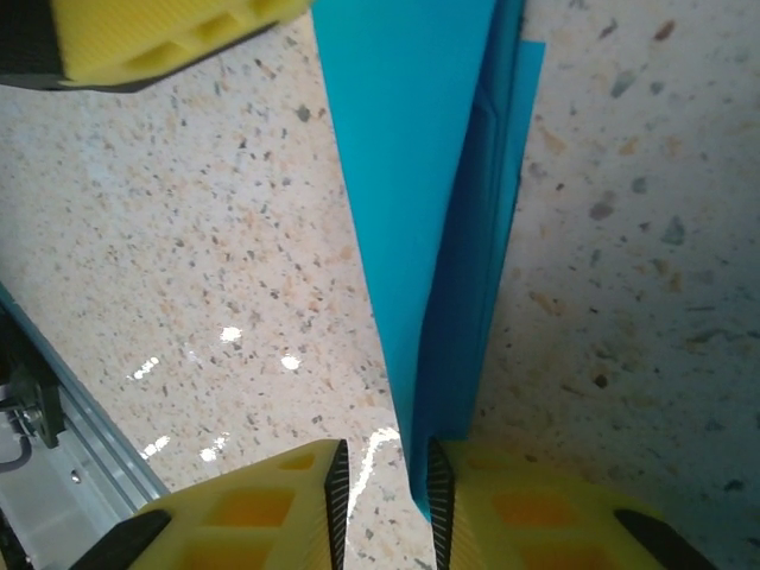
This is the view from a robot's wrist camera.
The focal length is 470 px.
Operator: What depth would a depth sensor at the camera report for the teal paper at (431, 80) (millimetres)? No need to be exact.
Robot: 75 mm
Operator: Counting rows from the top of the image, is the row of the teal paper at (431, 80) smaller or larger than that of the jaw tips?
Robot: smaller
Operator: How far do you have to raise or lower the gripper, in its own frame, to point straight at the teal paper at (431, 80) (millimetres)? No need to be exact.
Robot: up: 69 mm
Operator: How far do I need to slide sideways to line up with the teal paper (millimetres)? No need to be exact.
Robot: right: 7 mm
